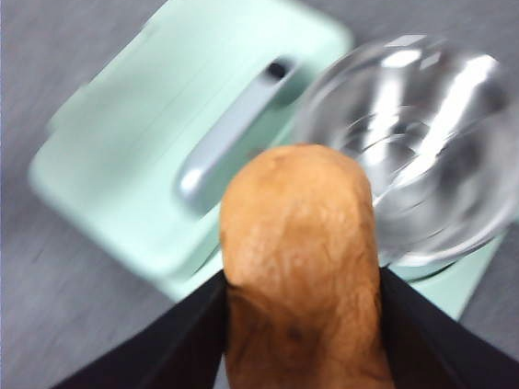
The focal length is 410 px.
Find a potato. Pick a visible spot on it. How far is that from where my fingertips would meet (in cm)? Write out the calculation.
Where the fingertips would meet: pixel (305, 282), depth ≈ 12.3 cm
Potato: pixel (303, 268), depth ≈ 10.7 cm
Ahead = object depth - fingertip depth = 10.7 - 12.3 = -1.6 cm
Right of the fingertips ≈ -0.1 cm
Down from the fingertips ≈ -0.8 cm
Straight-line distance = √(ahead² + right² + down²) = √((-1.6)² + (-0.1)² + (-0.8)²) = 1.8 cm
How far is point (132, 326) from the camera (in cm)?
37.0
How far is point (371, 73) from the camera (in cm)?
29.2
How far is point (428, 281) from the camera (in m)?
0.319
